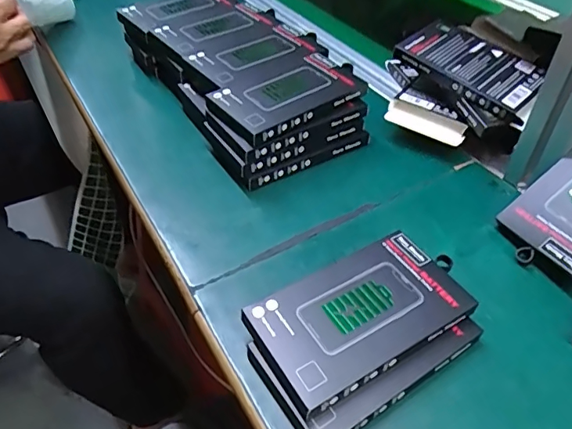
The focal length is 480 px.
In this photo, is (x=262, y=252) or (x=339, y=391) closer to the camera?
(x=339, y=391)

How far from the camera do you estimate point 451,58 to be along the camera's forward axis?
458 millimetres

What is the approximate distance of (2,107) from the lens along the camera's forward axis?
3.052ft

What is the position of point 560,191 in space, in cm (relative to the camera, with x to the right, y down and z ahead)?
(21.1, -1.8, 36.9)

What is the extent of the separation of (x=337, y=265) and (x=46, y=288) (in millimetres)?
542

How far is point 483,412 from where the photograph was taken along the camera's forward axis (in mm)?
289

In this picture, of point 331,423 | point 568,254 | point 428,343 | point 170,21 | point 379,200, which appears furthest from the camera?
point 170,21

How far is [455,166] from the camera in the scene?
449 mm

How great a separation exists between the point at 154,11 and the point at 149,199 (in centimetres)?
29.3

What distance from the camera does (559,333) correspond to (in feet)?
1.072

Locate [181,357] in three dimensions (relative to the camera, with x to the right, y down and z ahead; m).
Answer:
(-0.257, 0.352, 1.186)

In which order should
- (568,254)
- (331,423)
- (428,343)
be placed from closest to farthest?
(331,423), (428,343), (568,254)

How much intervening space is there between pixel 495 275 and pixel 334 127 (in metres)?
0.188

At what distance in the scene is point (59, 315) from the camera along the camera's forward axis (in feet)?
2.329

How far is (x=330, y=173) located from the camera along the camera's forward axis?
17.87 inches

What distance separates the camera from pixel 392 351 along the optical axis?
28.6 centimetres

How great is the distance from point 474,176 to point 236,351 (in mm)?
272

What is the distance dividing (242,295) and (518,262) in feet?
0.696

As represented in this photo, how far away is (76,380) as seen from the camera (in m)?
0.770

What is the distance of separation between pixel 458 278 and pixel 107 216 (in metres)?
0.603

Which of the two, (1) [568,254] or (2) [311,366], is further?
(1) [568,254]

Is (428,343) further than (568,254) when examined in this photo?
No

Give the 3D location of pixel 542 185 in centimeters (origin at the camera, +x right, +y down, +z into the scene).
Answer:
(20.4, -2.3, 38.1)
